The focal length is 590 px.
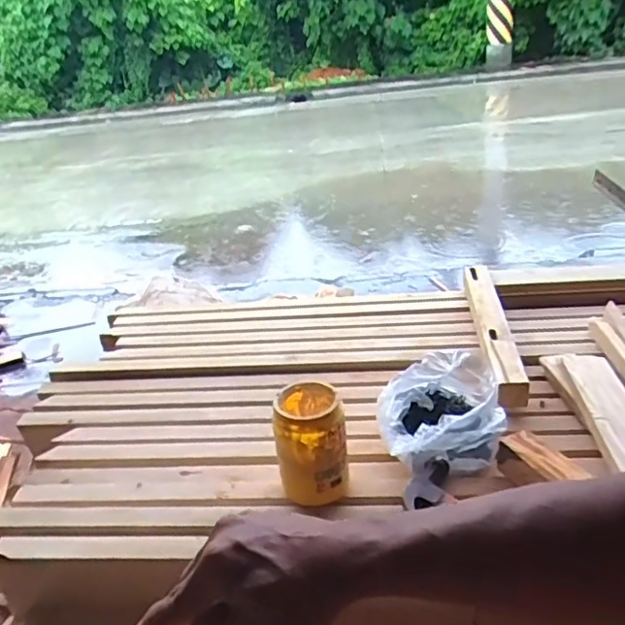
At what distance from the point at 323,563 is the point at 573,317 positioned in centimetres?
92.0

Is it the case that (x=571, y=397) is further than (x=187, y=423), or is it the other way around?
(x=187, y=423)

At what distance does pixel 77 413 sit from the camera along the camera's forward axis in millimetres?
1037

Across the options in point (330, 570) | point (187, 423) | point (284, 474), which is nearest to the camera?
point (330, 570)

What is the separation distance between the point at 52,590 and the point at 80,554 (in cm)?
7.9

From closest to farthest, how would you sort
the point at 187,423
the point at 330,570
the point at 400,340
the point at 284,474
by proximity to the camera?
the point at 330,570, the point at 284,474, the point at 187,423, the point at 400,340

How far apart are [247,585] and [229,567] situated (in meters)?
0.016

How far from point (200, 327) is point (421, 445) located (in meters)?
0.618

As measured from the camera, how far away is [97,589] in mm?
771

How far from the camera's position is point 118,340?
4.212 feet

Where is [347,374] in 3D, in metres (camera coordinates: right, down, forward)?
(0.065, 0.113, 1.075)

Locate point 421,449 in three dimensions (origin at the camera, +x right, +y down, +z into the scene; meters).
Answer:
(0.149, 0.188, 0.802)

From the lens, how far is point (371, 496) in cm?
79.4

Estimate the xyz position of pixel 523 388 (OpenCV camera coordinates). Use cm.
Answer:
(32.6, 11.8, 90.7)

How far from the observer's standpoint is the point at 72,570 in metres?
0.761

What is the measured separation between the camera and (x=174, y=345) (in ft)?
4.019

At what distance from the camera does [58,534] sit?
0.779m

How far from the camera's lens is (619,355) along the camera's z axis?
97.4cm

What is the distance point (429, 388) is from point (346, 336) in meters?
0.279

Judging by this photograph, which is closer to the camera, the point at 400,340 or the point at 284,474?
the point at 284,474

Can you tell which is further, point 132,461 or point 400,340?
point 400,340

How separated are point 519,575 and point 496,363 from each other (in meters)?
0.637

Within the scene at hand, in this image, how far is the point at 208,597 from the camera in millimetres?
374
